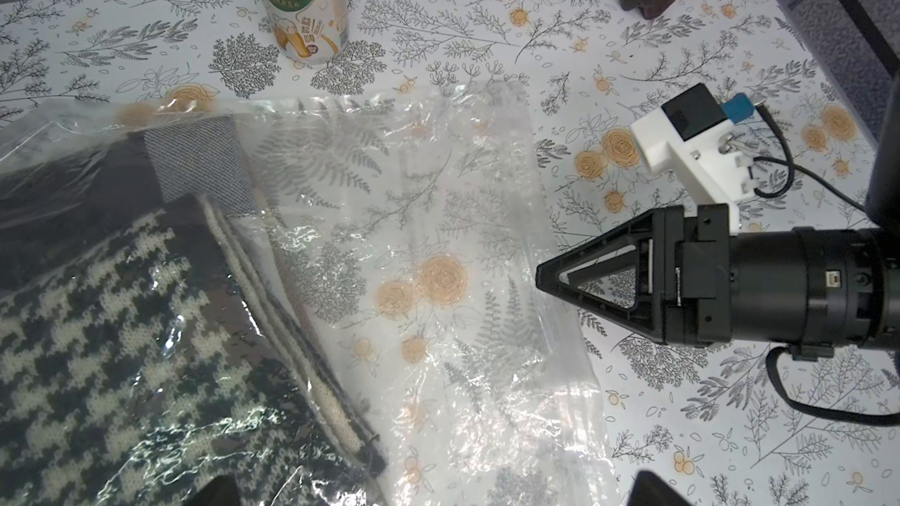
**Question:** If you guide a person sharing the camera's view toward the scarf at (38, 356) by clock directions, with 12 straight ahead, is it closer to 3 o'clock or 9 o'clock?
**Answer:** 9 o'clock

**Question:** Suppose the image is cut down the middle and the two halves trade places. Would the scarf at (38, 356) then sit in the right-hand half?
**Answer:** yes

